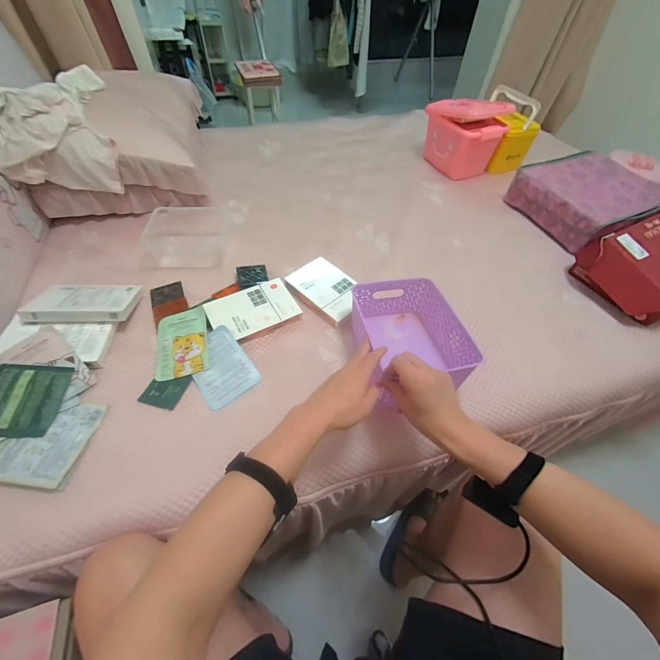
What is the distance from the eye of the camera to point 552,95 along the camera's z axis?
1.70 metres

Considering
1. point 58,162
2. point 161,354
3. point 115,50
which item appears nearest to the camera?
point 161,354

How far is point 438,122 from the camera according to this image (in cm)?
111.4

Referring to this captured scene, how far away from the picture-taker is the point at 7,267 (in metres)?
0.70

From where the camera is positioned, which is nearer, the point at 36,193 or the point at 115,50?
the point at 36,193

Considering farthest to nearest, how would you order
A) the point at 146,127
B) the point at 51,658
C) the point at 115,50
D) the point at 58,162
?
the point at 115,50, the point at 146,127, the point at 58,162, the point at 51,658

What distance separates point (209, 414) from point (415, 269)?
0.62 meters

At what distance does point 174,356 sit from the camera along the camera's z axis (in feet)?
2.09

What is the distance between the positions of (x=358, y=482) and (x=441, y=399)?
238mm

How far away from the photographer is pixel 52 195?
848mm

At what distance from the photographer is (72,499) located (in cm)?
48.1

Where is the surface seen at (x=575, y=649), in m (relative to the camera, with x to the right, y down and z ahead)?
(0.329, 0.429, 0.418)

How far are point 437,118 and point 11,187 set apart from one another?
128.7cm

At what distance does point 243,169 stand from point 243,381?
2.918 feet

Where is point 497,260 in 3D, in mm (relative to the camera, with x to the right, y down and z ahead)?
(483, -200, 898)

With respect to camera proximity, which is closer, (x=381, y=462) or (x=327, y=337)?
(x=381, y=462)

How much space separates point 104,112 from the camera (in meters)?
0.86

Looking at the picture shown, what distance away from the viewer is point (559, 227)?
912 mm

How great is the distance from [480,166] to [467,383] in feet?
2.95

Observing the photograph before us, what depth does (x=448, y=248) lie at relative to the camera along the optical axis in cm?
90.5

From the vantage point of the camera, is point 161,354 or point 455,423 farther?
point 161,354

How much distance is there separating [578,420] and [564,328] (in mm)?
206

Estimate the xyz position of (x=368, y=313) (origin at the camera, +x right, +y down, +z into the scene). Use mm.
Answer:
(87, -37, 713)
